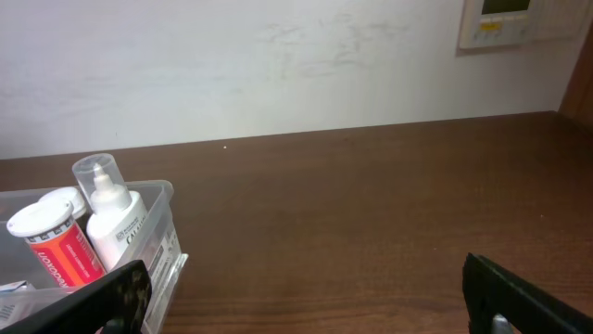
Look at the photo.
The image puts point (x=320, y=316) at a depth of 26.5 cm.
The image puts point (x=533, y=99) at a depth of 60.9 cm.
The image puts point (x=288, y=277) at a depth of 30.4 cm.
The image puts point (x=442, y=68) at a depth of 57.4 cm.
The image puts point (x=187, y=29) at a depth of 52.7 cm.
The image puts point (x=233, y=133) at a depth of 62.2 cm.
